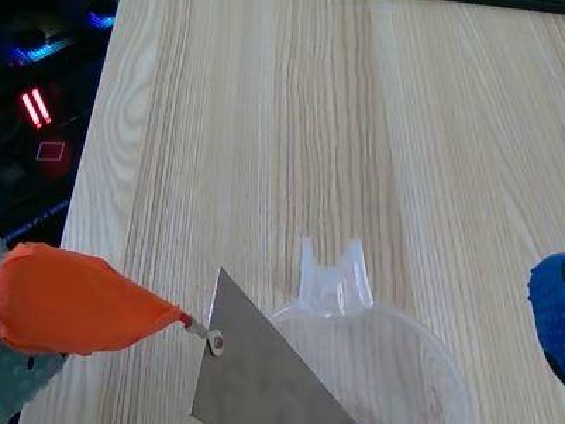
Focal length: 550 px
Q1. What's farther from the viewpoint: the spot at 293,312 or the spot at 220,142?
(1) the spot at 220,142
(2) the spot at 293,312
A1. 1

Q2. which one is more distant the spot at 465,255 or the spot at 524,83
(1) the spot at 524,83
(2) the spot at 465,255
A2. 1

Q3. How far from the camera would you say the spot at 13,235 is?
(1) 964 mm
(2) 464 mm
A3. 1

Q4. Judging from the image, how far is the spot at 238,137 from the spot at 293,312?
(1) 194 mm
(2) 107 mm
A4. 1

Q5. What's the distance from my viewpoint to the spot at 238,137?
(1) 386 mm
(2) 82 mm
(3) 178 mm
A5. 1

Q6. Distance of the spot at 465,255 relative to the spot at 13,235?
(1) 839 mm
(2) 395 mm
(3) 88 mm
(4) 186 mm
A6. 1

